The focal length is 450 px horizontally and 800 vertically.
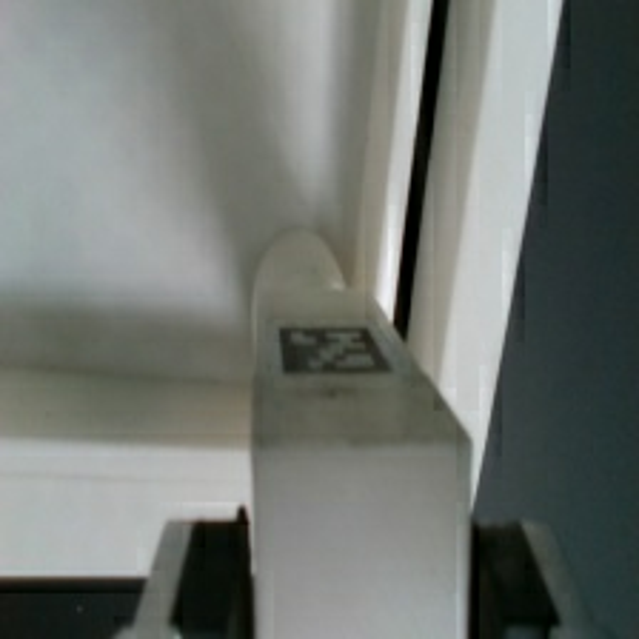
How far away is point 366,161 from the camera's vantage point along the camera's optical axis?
0.503 ft

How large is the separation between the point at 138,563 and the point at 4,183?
0.251 feet

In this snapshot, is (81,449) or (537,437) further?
(537,437)

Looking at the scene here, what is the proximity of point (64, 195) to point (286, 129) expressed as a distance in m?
0.070

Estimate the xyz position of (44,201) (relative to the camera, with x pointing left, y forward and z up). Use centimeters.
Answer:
(8.6, 13.8, 2.0)

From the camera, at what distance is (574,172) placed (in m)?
0.171

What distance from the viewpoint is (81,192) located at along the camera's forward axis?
0.459ft

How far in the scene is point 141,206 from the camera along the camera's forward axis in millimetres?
144

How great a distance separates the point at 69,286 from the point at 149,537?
5.2 cm

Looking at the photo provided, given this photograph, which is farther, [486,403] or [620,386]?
[620,386]

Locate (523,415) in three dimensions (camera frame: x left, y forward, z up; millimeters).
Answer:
(-85, 192, -24)

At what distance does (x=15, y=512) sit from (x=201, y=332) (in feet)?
0.200

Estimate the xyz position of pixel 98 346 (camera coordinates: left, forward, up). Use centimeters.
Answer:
(7.5, 15.1, -0.6)

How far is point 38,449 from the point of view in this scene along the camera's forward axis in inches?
5.10

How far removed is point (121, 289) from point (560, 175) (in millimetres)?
159

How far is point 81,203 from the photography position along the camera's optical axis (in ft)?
0.462

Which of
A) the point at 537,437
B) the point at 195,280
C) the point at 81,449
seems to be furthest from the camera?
the point at 537,437

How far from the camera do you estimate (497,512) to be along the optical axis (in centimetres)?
20.2

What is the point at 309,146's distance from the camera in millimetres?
150

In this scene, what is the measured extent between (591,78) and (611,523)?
0.123 meters

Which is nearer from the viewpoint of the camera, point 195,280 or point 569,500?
point 195,280

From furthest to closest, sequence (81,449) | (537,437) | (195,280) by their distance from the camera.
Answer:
(537,437) > (195,280) > (81,449)

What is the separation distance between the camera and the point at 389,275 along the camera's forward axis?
0.142m
